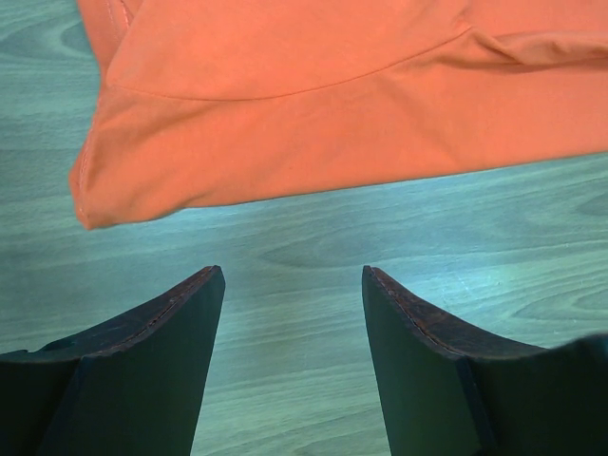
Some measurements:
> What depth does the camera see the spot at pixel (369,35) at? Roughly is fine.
21 cm.
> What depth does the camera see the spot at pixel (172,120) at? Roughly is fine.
21 cm.
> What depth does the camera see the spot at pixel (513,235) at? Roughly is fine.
25 cm.
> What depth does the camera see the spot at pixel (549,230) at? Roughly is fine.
25 cm.
